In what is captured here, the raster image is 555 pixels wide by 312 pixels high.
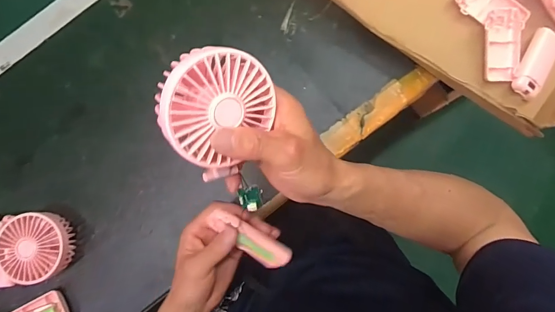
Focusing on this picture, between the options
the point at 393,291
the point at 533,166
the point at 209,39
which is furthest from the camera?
the point at 533,166

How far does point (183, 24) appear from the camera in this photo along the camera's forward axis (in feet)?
1.687

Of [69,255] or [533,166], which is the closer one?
[69,255]

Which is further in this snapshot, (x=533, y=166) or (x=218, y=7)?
(x=533, y=166)

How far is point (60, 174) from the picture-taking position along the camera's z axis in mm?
503

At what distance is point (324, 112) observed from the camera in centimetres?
48.4

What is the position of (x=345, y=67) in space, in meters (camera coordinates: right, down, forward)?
(0.096, -0.124, 0.495)

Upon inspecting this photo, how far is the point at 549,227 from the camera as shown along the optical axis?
43.36 inches

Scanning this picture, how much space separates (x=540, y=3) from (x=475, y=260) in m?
0.375

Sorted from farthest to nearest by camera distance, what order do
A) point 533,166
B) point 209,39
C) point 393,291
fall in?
1. point 533,166
2. point 209,39
3. point 393,291

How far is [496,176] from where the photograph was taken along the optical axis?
1.136 m

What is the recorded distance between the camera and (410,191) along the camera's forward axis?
1.142 feet

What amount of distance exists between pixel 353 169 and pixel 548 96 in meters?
0.355

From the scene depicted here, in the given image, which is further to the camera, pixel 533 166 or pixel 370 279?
pixel 533 166

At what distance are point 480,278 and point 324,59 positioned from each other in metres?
0.325

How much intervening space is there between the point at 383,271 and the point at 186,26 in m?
0.446

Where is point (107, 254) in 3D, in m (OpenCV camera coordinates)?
(-0.234, 0.135, 0.487)

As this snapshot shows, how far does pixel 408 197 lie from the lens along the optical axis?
34.6cm

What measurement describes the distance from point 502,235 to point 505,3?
31.6cm

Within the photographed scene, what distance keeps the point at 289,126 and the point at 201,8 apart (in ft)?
1.034

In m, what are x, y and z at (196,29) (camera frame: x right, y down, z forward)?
(-0.116, -0.181, 0.511)

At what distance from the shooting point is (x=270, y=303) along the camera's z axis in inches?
19.50

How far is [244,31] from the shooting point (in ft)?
1.643
